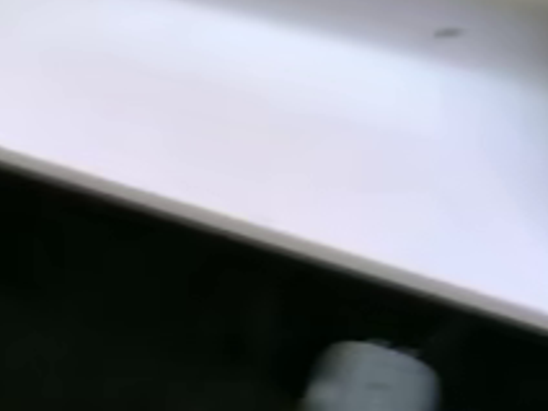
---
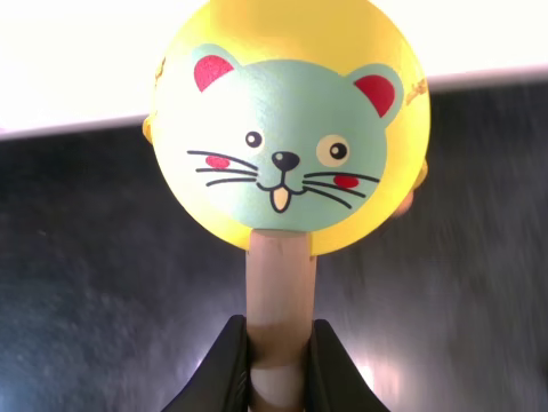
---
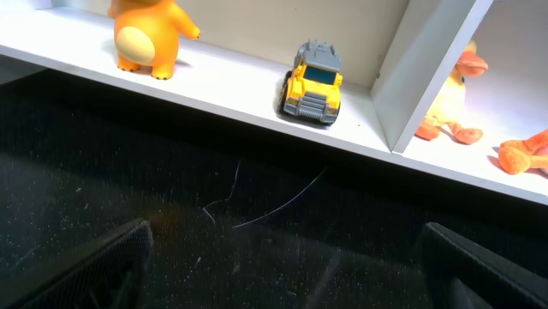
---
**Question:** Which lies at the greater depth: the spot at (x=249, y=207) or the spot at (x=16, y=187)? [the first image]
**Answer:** The spot at (x=16, y=187).

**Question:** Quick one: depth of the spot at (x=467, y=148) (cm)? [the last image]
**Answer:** 35.3 cm.

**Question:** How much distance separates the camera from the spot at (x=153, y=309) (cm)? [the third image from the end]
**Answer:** 47.7 cm.

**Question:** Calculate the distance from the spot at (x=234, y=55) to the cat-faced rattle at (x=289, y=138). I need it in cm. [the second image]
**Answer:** 1.8 cm.

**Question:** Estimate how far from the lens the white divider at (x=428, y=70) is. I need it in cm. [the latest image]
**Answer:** 26.9 cm.

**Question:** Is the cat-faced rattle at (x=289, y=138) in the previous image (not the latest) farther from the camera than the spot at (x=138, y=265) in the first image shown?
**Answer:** Nope.

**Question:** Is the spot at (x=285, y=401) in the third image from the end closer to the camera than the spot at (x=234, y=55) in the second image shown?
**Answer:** Nope.

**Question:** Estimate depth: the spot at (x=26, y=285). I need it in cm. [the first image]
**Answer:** 47.4 cm.

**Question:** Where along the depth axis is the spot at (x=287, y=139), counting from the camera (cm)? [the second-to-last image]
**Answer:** 7.3 cm.

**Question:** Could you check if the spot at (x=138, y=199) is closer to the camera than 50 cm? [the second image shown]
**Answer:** Yep.

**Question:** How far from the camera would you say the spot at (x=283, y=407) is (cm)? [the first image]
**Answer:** 45.3 cm.

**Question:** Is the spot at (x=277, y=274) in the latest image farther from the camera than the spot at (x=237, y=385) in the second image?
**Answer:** Yep.

